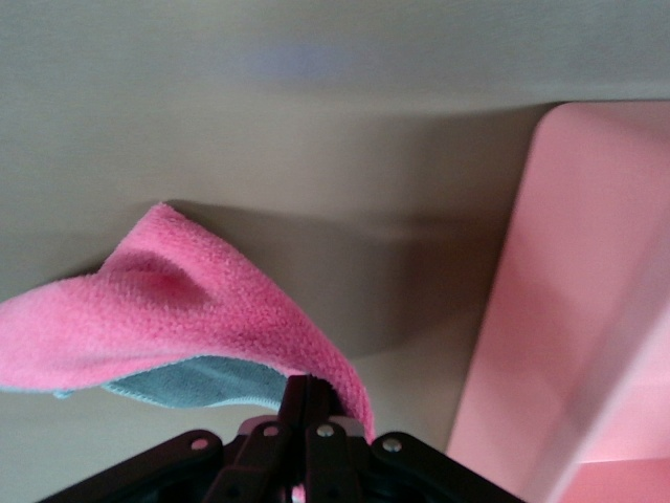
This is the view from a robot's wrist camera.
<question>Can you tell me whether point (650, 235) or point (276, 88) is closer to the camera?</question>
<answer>Looks like point (650, 235).</answer>
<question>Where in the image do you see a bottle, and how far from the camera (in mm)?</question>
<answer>I can't tell, because I don't see any bottle.</answer>
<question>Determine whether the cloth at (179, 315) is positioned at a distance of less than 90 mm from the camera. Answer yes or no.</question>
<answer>no</answer>
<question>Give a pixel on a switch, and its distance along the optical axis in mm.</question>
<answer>I can't see the switch here.</answer>
